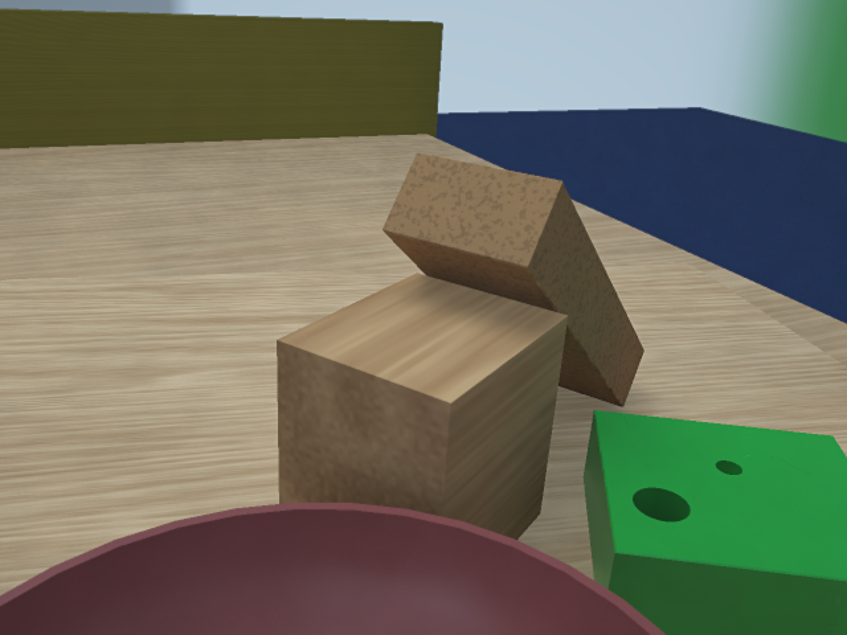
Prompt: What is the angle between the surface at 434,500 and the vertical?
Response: 0°

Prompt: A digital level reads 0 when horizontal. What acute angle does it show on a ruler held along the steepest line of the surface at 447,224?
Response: 51°

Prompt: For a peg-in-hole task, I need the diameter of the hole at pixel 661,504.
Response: 0.018 m

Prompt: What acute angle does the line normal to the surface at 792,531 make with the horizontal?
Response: 90°

